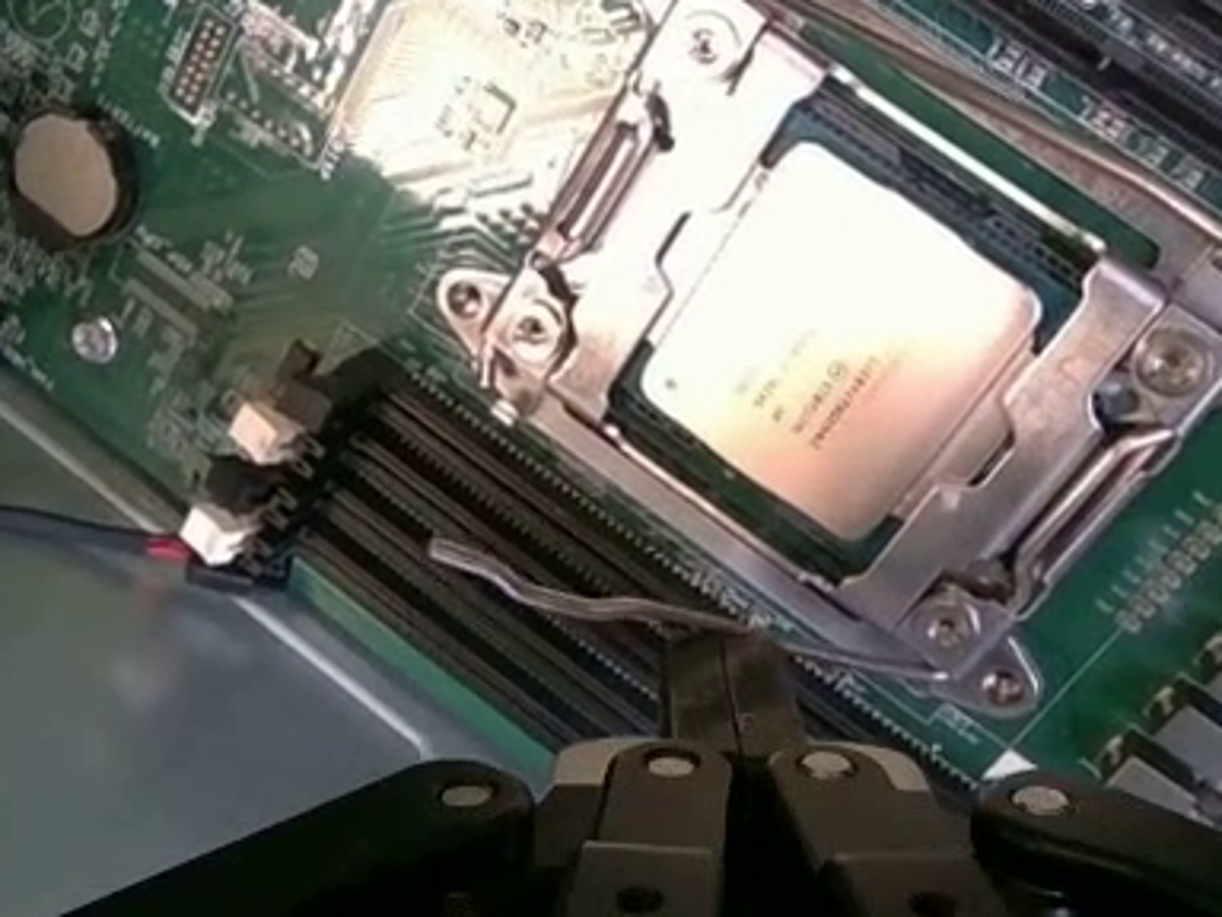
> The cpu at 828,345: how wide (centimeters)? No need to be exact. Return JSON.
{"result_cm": 4}
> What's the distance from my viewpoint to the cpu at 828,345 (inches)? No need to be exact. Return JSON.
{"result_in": 6}
